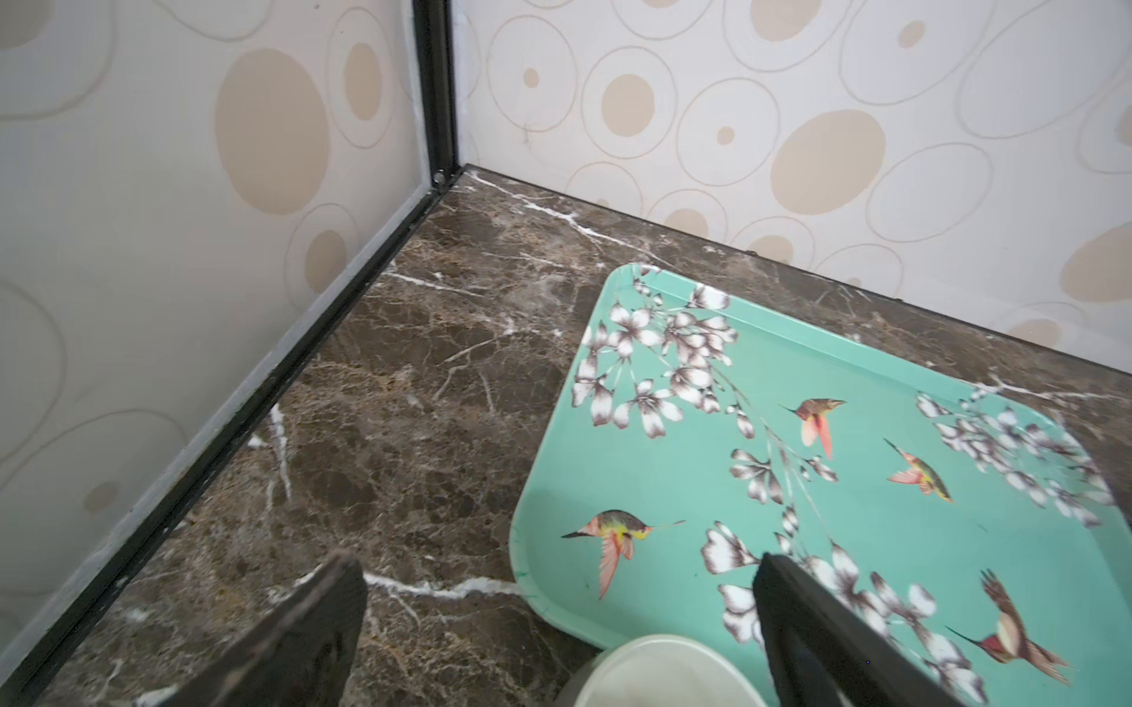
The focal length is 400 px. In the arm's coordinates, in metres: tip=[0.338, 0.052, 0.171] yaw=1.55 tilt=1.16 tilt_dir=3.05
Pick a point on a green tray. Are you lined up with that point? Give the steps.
Green tray: pixel (992, 551)
Where the gripper would land if lowered vertically: (511, 653)
Error right in the image ≈ 0.351 m
Error up in the image ≈ 0.058 m
Image right, in the arm's axes = (cos(yaw), sin(yaw)) = (cos(1.55), sin(1.55)) = (0.021, 1.000)
Image up, in the arm's axes = (-sin(yaw), cos(yaw)) = (-1.000, 0.021)
Move = error right × image right + error up × image up = 0.351 × (0.021, 1.000) + 0.058 × (-1.000, 0.021) = (-0.051, 0.352) m
New position = tip + move = (0.338, 0.052) + (-0.051, 0.352) = (0.287, 0.404) m
Distance to move = √((-0.051)² + 0.352²) = 0.356 m
Lined up (within 0.02 m)? 0.356 ≥ 0.02, so no
